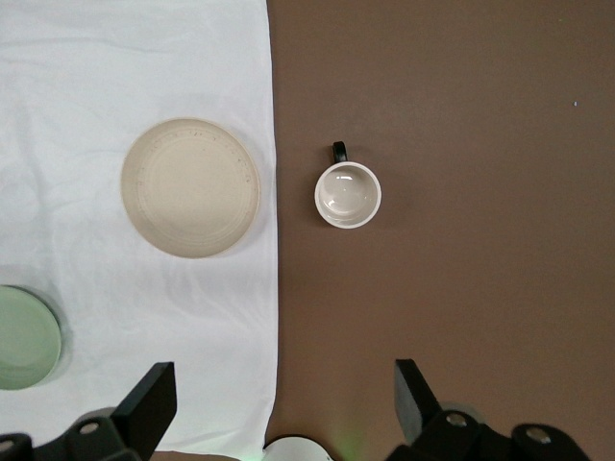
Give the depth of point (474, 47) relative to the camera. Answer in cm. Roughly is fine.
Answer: 56 cm
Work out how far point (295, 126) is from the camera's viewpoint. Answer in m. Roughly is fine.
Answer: 0.60 m
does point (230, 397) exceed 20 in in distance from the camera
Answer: yes
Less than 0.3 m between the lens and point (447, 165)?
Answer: no
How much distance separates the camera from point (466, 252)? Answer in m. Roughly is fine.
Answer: 0.62 m
